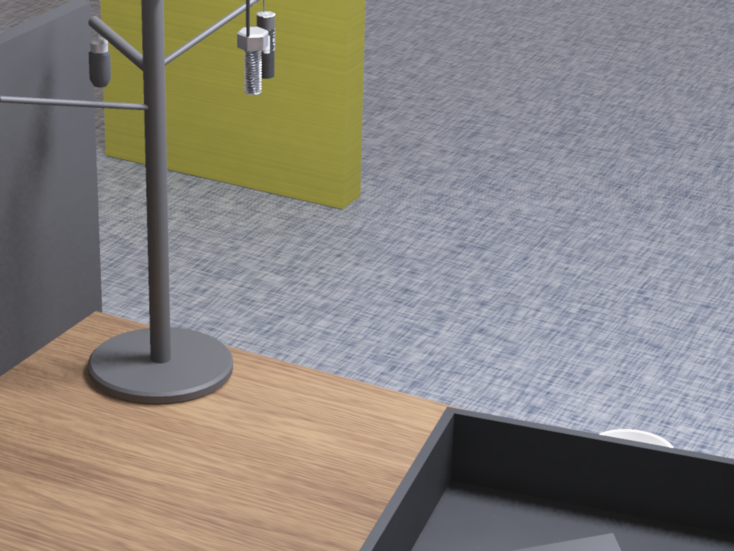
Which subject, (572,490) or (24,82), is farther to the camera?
(24,82)

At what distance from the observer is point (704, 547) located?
5.731ft

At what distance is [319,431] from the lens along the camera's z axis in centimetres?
192.0

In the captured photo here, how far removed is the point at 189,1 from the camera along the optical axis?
4.044 metres

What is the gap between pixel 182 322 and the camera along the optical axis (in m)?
3.590

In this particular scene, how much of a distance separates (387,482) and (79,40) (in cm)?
55.6

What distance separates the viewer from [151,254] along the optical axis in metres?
1.959

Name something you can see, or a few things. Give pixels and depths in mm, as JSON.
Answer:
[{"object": "battery", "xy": [268, 53], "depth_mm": 1964}, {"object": "plug", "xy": [99, 63], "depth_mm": 1935}]

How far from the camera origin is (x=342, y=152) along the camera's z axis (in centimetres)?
401.2

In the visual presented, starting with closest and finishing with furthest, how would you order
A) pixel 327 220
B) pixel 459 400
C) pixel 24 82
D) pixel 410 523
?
pixel 410 523 → pixel 24 82 → pixel 459 400 → pixel 327 220

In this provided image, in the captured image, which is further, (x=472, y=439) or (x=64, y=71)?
(x=64, y=71)

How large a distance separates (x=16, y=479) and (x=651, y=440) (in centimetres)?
59.5

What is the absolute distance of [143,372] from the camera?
199.2 cm

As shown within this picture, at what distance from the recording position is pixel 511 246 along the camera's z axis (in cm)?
392.8

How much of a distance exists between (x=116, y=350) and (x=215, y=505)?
0.977ft

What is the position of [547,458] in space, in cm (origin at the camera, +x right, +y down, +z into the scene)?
(16.4, 16.7, 179.6)

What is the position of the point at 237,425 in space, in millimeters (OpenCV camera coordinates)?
(-127, 147, 1927)

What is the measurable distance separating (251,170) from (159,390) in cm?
220.0
